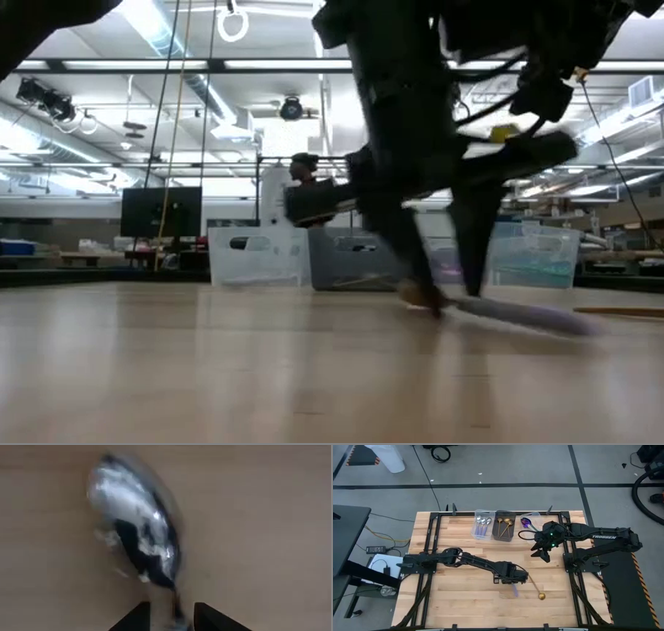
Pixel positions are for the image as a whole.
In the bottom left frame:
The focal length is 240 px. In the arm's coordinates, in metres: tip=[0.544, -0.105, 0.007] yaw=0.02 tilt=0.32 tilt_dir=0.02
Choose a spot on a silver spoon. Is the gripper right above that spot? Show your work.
Silver spoon: at (136, 520)
Going straight down, the gripper lands at: (170, 607)
Error right in the picture: about -0.018 m
Error up in the picture: about 0.043 m
Picture right, in the arm's axes = (cos(yaw), sin(yaw)) = (cos(0.02), sin(0.02)) = (1.000, 0.020)
Picture up, in the arm's axes = (-sin(yaw), cos(yaw)) = (-0.020, 1.000)
Move = error right * picture right + error up * picture up = -0.018 * (1.000, 0.020) + 0.043 * (-0.020, 1.000) = (-0.019, 0.043) m
New position = tip + move = (0.544, -0.105) + (-0.019, 0.043) = (0.525, -0.062) m
Length of the move = sqrt((-0.019)^2 + 0.043^2) = 0.047 m
Lined up (within 0.02 m)? 0.047 >= 0.02, so no
